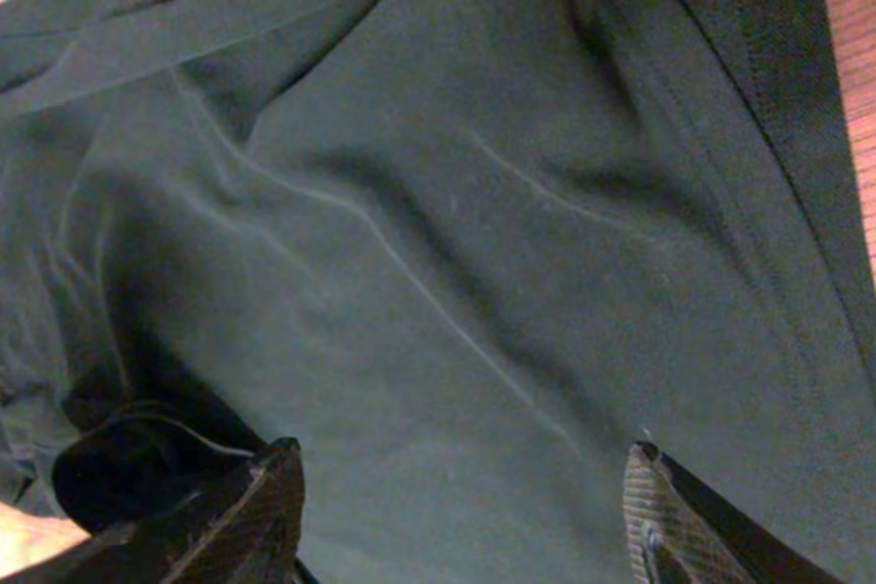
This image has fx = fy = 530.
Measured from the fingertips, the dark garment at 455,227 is 12.0cm away.
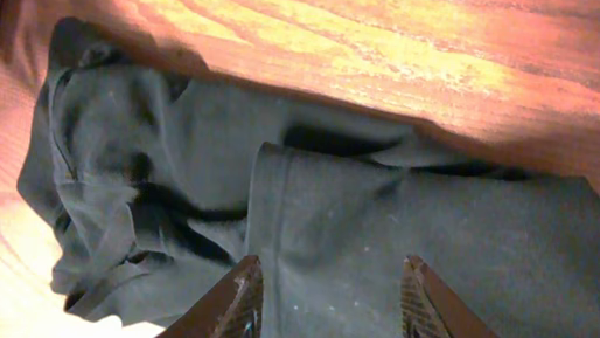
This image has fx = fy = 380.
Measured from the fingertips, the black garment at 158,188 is 20.3cm away.
